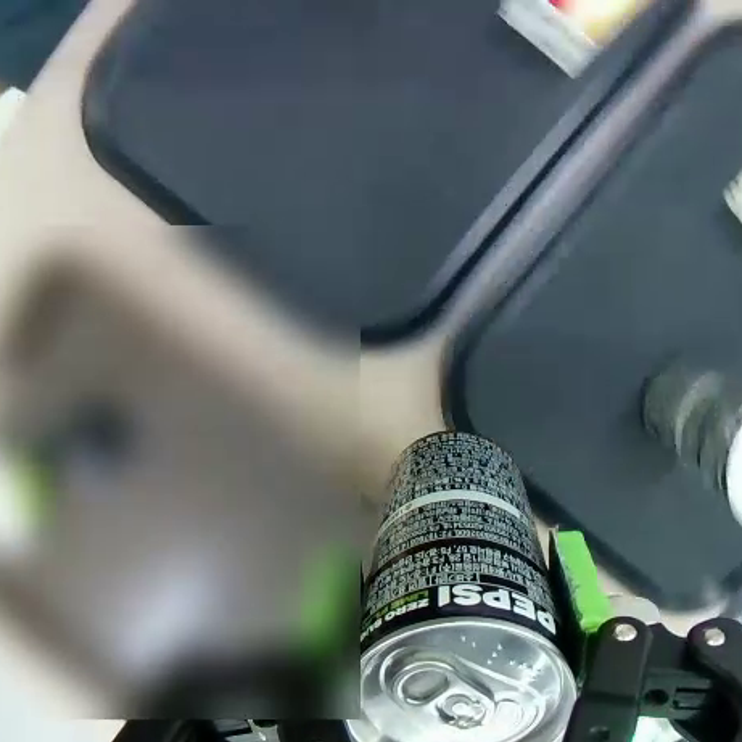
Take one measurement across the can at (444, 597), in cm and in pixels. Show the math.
Actual size ≈ 3.8 cm
Endpoints: (364, 597), (552, 597)
Apparent size = 552 − 364 = 188 px
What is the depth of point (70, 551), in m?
0.348
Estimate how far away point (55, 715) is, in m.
0.394
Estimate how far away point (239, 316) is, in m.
0.315
